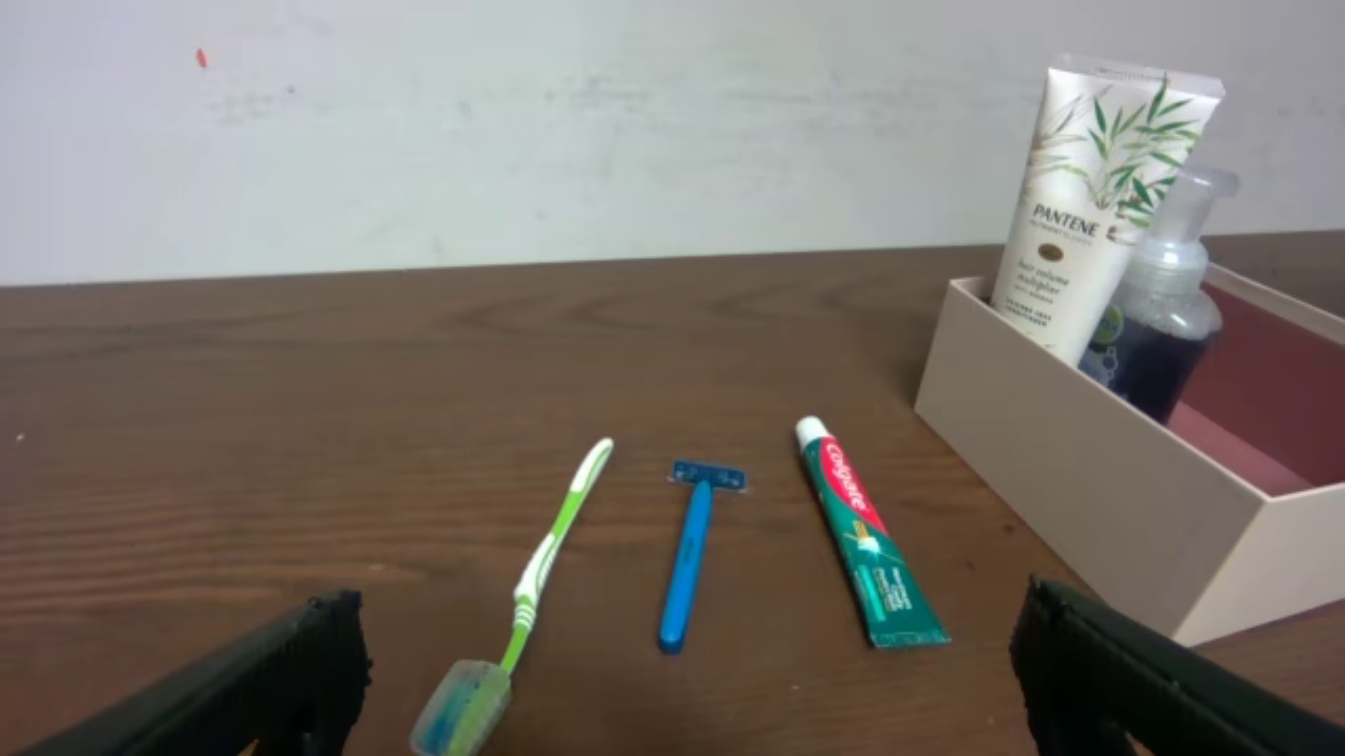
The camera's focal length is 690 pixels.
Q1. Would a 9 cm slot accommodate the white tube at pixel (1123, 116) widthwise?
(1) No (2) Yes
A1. 2

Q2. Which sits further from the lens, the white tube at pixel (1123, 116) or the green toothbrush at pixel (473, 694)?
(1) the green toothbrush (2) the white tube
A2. 2

